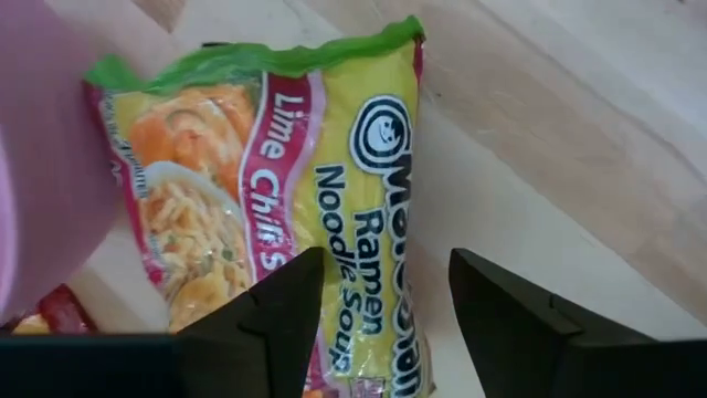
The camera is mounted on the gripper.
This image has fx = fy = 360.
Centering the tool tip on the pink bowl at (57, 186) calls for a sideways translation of 0.11 m to the left.
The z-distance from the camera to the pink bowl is 0.11 m.
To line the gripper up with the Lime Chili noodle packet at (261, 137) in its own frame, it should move 0.04 m to the left and 0.04 m up.
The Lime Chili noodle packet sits 0.10 m from the camera.
